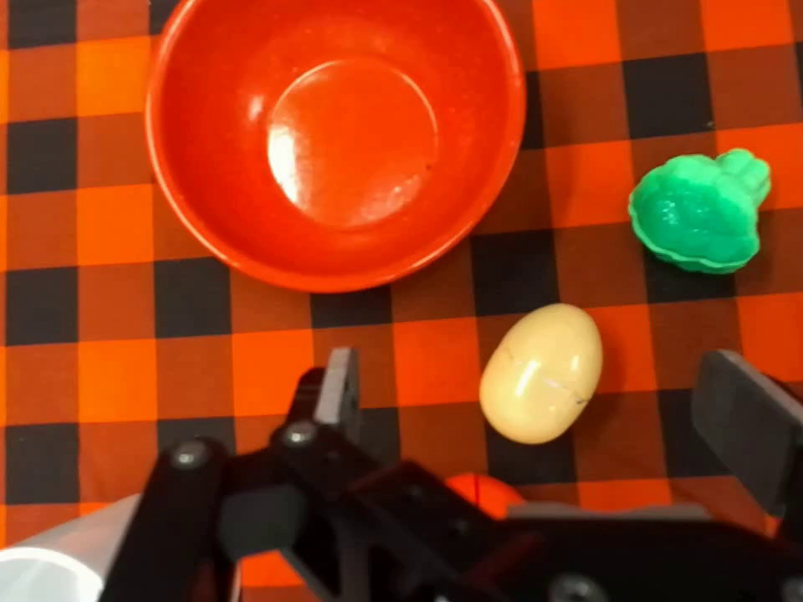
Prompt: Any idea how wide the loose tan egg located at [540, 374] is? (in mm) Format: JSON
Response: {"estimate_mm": 43}

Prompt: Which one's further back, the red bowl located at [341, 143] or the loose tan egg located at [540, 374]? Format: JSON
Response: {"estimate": "red bowl"}

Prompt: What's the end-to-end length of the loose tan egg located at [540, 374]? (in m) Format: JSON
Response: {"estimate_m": 0.06}

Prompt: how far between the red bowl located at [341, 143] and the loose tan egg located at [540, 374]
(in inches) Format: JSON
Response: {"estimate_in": 6}

